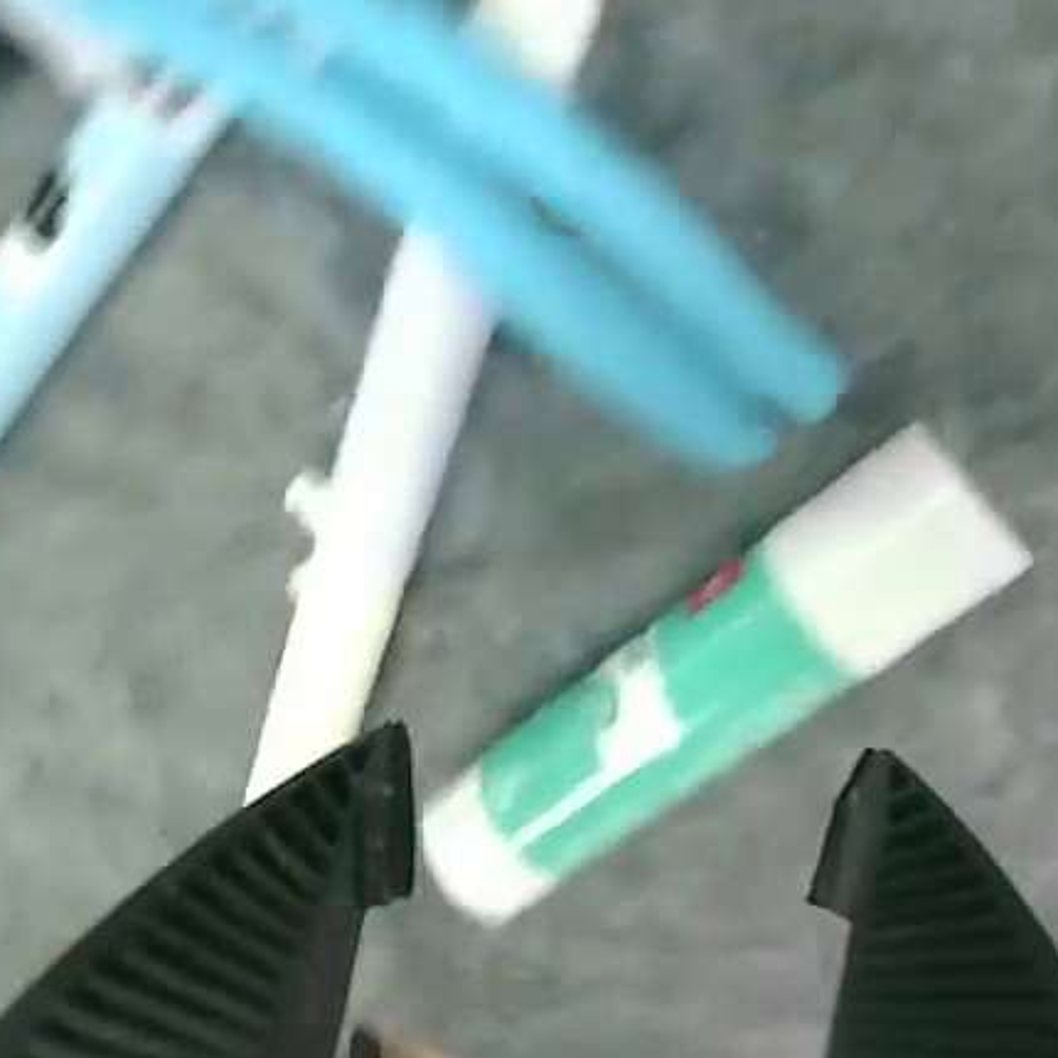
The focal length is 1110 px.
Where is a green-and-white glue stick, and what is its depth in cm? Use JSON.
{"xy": [901, 547], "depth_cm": 12.6}
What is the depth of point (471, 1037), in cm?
19.9
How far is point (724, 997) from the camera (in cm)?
18.9
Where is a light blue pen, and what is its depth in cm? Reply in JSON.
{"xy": [134, 148], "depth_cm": 11.1}
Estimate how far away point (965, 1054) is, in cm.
8.3
